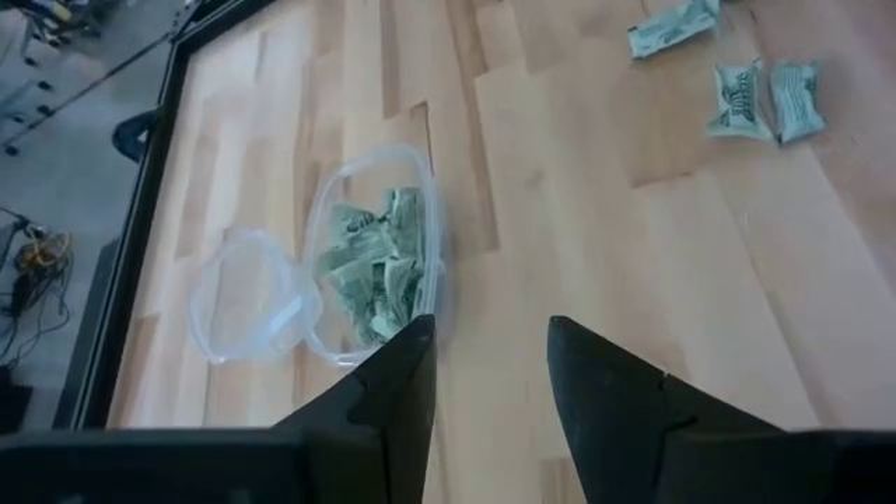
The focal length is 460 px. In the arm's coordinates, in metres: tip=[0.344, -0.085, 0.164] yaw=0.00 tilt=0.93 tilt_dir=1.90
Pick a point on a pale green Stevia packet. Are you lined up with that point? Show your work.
Pale green Stevia packet: at (738, 121)
Going straight down, the gripper lands at: (594, 427)
Offset right in the image ≈ 0.106 m
Offset up in the image ≈ 0.149 m
Image right, in the arm's axes = (cos(yaw), sin(yaw)) = (cos(0.00), sin(0.00)) = (1.000, 0.000)
Image up, in the arm's axes = (-sin(yaw), cos(yaw)) = (0.000, 1.000)
Move = offset right × image right + offset up × image up = 0.106 × (1.000, 0.000) + 0.149 × (0.000, 1.000) = (0.106, 0.149) m
Target = tip + move = (0.344, -0.085) + (0.106, 0.149) = (0.450, 0.064) m
Distance to move = √(0.106² + 0.149²) = 0.183 m
Lined up (within 0.02 m)? 0.183 ≥ 0.02, so no
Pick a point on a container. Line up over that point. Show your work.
Container: at (266, 308)
Going straight down, the gripper lands at: (594, 427)
Offset right in the image ≈ -0.249 m
Offset up in the image ≈ 0.111 m
Image right, in the arm's axes = (cos(yaw), sin(yaw)) = (cos(0.00), sin(0.00)) = (1.000, 0.000)
Image up, in the arm's axes = (-sin(yaw), cos(yaw)) = (0.000, 1.000)
Move = offset right × image right + offset up × image up = -0.249 × (1.000, 0.000) + 0.111 × (0.000, 1.000) = (-0.249, 0.111) m
Target = tip + move = (0.344, -0.085) + (-0.249, 0.111) = (0.095, 0.026) m
Distance to move = √((-0.249)² + 0.111²) = 0.273 m
Lined up to begin with (within 0.02 m)? 0.273 ≥ 0.02, so no
